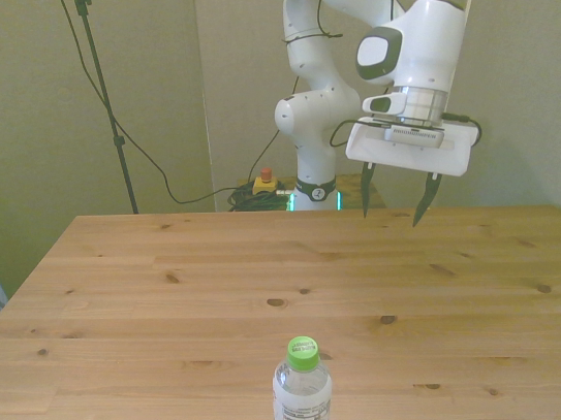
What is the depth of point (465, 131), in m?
0.635
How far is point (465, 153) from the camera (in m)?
0.642
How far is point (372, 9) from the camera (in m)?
0.798
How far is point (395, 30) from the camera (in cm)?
65.1
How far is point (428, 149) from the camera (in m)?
0.656
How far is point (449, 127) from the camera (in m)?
0.640
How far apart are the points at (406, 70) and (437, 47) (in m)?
0.050
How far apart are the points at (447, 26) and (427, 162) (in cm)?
19.8
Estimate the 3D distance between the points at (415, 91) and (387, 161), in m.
0.115
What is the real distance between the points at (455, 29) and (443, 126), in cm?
13.8
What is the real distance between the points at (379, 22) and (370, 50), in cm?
18.7
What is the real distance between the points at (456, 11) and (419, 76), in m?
0.098
